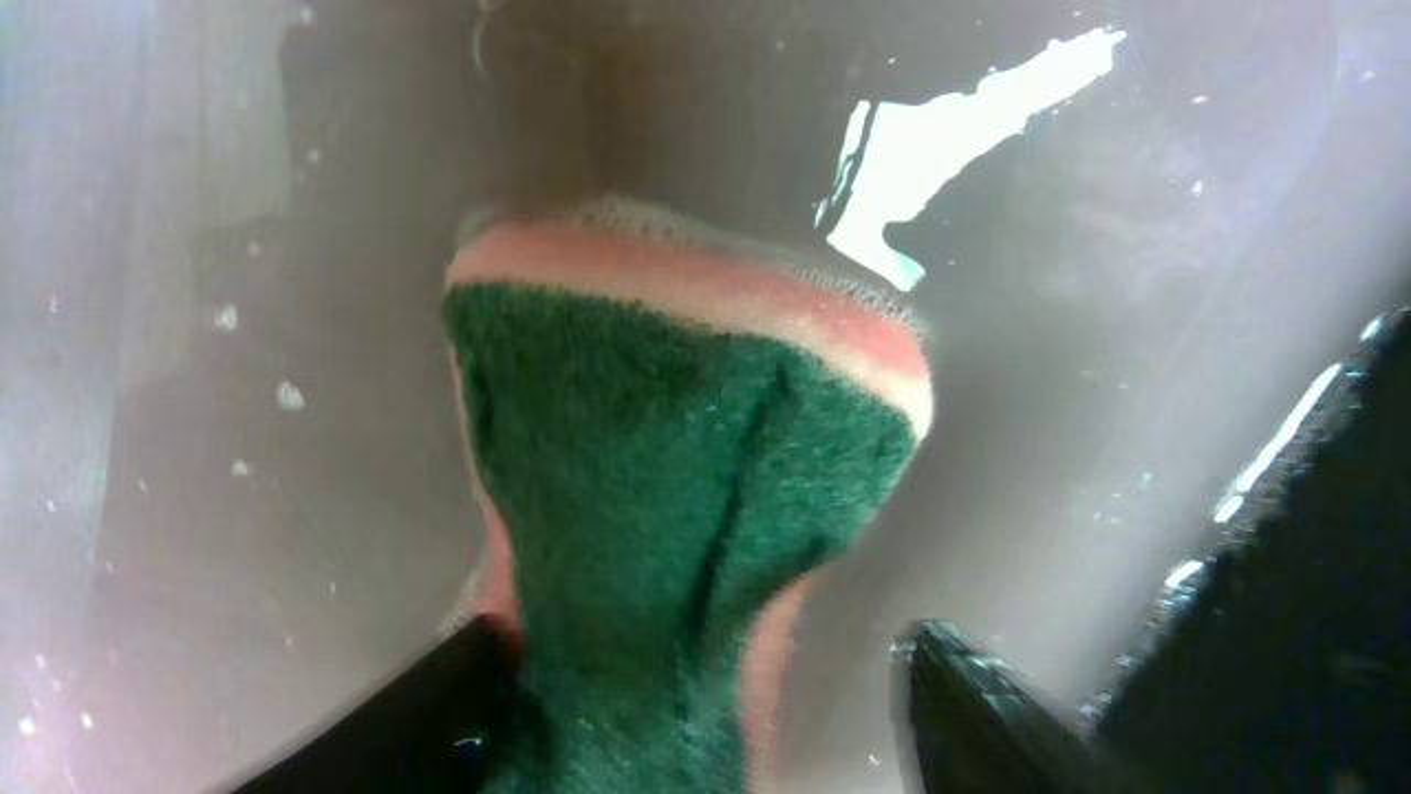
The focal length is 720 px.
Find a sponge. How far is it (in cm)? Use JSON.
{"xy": [664, 486], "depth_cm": 6.9}
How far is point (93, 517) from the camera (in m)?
0.10
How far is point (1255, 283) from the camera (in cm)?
8.8
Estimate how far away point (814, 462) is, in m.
0.07
